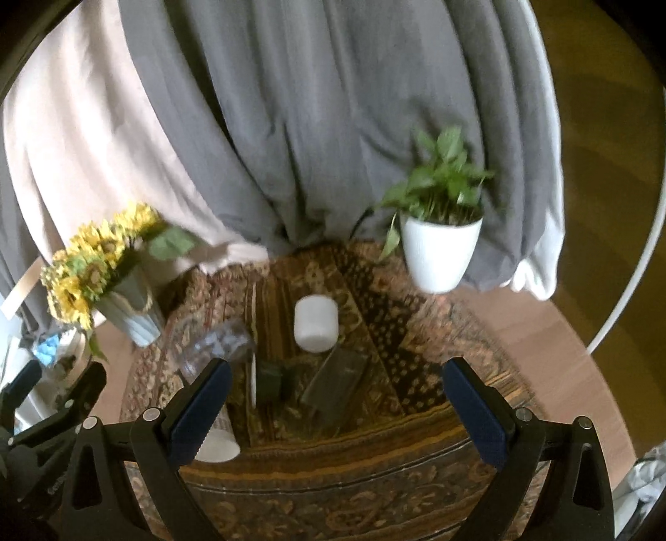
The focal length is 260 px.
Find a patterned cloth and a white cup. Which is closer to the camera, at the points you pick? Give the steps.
Patterned cloth: at (401, 472), depth ≈ 23.6 cm
White cup: at (315, 314), depth ≈ 37.7 cm
Comparison: 23.6 < 37.7
Closer: patterned cloth
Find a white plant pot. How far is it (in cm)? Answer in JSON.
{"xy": [438, 252], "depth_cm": 37.8}
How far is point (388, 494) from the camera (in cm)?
21.6
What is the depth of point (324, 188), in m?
0.43
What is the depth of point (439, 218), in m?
0.35
